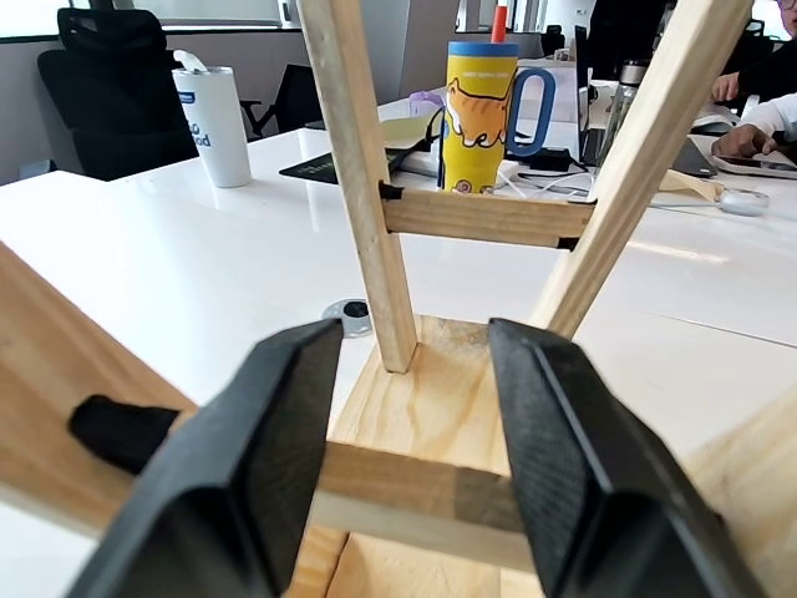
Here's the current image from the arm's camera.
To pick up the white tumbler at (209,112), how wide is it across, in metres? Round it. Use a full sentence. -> The true width of the white tumbler at (209,112) is 0.08 metres.
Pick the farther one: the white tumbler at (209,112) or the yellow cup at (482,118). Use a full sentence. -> In this photo, of the white tumbler at (209,112) and the yellow cup at (482,118), the more distant one is the white tumbler.
